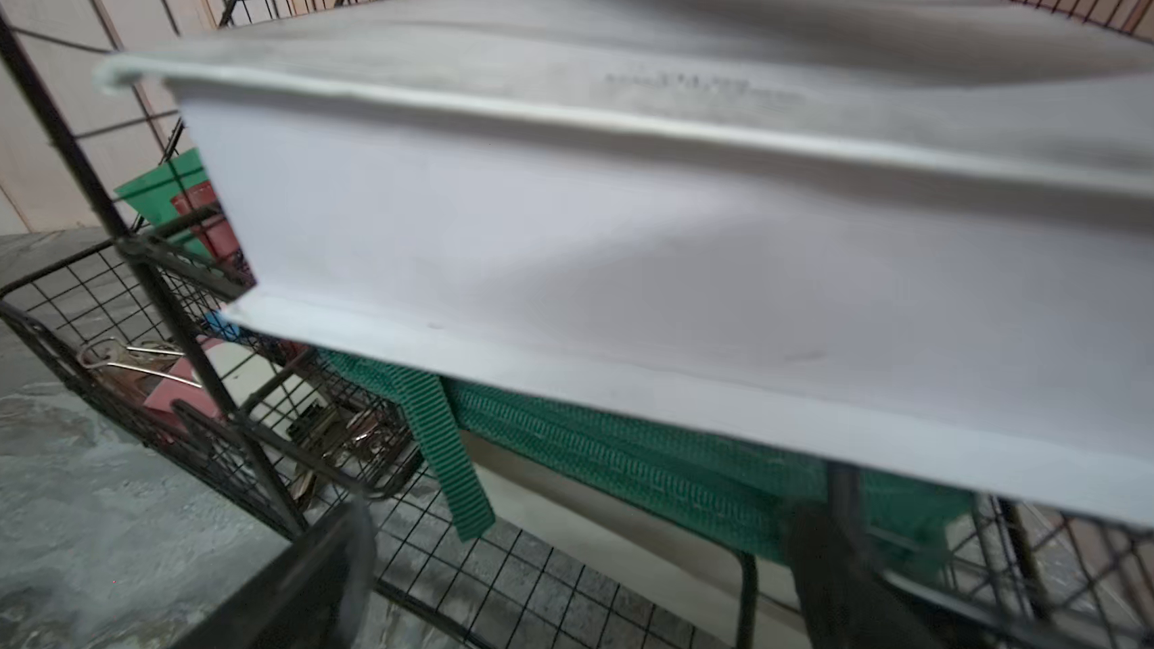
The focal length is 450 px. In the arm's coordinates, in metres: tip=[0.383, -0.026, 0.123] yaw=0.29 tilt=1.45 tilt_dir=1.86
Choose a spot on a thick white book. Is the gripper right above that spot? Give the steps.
Thick white book: pixel (664, 254)
Going straight down, the gripper lands at: (587, 525)
Offset right in the image ≈ 0.012 m
Offset up in the image ≈ 0.007 m
Image right, in the arm's axes = (cos(yaw), sin(yaw)) = (cos(0.29), sin(0.29)) = (0.958, 0.286)
Image up, in the arm's axes = (-sin(yaw), cos(yaw)) = (-0.286, 0.958)
Move = offset right × image right + offset up × image up = 0.012 × (0.958, 0.286) + 0.007 × (-0.286, 0.958) = (0.009, 0.010) m
Target = tip + move = (0.383, -0.026) + (0.009, 0.010) = (0.392, -0.016) m
Distance to move = √(0.009² + 0.010²) = 0.013 m
Lined up (within 0.02 m)? 0.013 < 0.02, so yes
